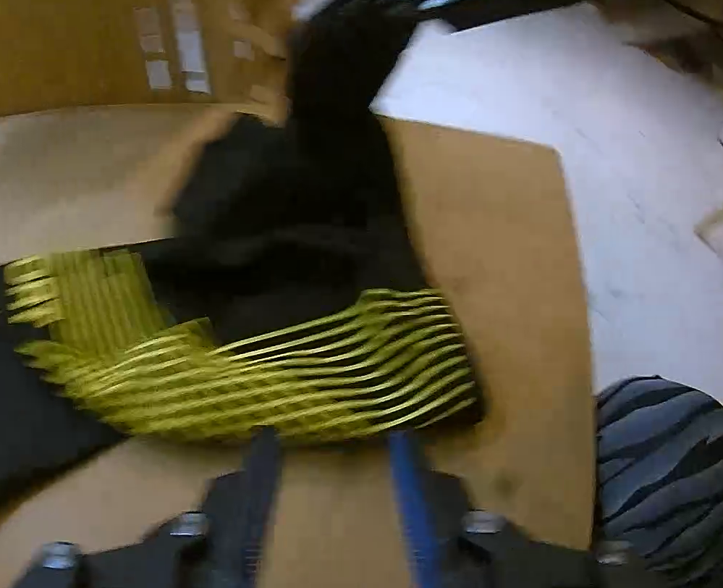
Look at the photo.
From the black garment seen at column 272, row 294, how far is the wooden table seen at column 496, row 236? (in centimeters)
Close to 18.0 centimeters.
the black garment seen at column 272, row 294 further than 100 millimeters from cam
Yes.
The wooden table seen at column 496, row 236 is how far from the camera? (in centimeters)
The depth is 33.3 centimeters.
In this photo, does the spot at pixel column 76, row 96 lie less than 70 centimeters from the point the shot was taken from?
Yes.
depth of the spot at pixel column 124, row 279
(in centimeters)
Looks like 25.2 centimeters.
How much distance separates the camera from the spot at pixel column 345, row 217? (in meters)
Maybe 0.292 meters.
